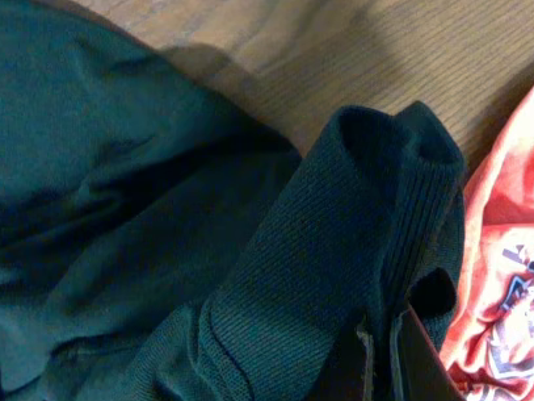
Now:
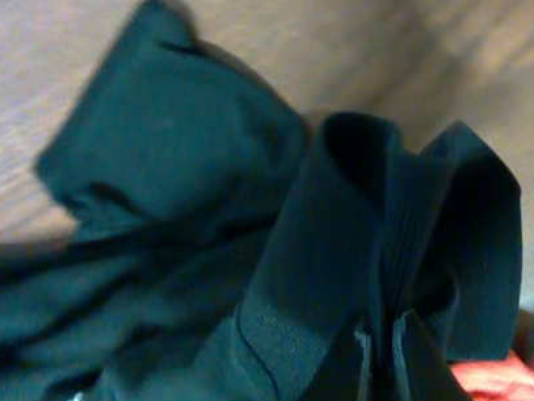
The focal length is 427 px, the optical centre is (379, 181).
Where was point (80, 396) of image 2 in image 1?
out of view
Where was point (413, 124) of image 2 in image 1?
[273, 76]
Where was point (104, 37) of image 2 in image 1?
out of view
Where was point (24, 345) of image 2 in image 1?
out of view
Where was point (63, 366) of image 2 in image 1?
out of view
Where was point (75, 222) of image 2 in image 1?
out of view
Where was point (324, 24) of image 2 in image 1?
out of view
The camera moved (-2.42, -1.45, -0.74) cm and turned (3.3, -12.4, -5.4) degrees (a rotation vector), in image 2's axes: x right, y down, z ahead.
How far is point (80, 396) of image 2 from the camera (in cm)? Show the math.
In image 1: out of view, so can't triangulate
Depth: about 28.5 cm
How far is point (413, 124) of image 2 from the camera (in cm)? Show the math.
In image 1: (273, 76)
Lens distortion: small
Without the rotation = (273, 76) rotated by (-3.3, 12.4, 5.4) degrees = (377, 99)
Parallax in x = 377 - 413 = -36 px
Pixels from centre = 377 - 379 = -2 px
Depth = (focal length * move right - pixels from centre * move ahead) / parallax = (427 * (-2.42) - (-2) * (-0.74)) / (-36) = (-1033.34 - 1.48) / (-36) = -1034.82 / (-36) = 28.7 cm
